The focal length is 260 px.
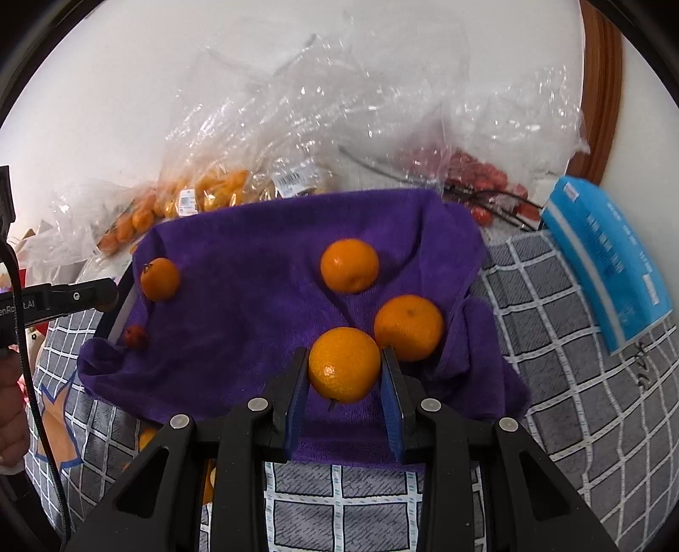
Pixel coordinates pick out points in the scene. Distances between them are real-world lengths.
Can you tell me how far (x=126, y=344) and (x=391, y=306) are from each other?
235mm

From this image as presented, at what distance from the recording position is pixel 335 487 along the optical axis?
11.8cm

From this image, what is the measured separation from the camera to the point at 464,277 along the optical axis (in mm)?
157

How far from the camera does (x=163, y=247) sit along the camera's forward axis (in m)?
0.253

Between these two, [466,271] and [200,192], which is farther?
[200,192]

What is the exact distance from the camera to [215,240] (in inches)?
9.88

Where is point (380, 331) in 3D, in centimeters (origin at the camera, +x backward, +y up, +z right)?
(-14.9, -2.4, 2.1)

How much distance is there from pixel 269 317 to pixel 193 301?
86 millimetres

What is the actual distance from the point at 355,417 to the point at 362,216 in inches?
6.44

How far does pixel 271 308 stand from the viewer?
7.55 inches

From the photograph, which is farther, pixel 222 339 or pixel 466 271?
pixel 222 339

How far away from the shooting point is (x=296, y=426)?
3.00 inches

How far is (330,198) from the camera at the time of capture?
0.227 m

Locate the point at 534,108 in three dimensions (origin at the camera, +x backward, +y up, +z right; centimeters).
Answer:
(-19.5, 21.9, 23.1)

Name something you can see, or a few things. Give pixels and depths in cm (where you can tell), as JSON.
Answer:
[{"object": "blue pack", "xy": [607, 263]}, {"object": "orange", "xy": [345, 364], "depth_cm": 9.8}, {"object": "grey checked cloth", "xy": [551, 339], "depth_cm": 14.4}, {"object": "red fruit", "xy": [136, 337], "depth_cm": 17.6}]

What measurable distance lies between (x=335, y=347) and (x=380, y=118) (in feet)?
0.627

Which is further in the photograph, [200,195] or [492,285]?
[200,195]

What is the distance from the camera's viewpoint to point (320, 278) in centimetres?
20.3
